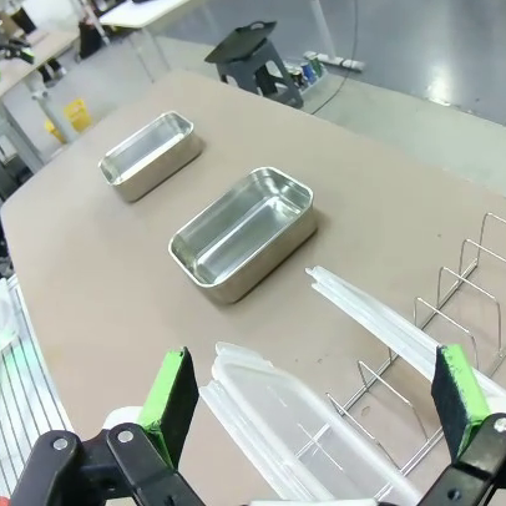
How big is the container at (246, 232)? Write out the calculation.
True size ≈ 19.1 cm
Edges: (193, 279), (299, 183)
Apparent size = √((299 - 193)² + (279 - 183)²) = 143 px
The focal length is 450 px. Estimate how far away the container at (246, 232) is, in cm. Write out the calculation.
Depth = focal length · true size / apparent size = 450 · 19.1 / 143 = 60.1 cm
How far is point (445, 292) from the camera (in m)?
0.47
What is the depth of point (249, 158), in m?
0.75
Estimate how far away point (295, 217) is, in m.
0.56
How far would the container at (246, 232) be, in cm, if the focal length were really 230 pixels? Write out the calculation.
Depth = focal length · true size / apparent size = 230 · 19.1 / 143 = 30.7 cm
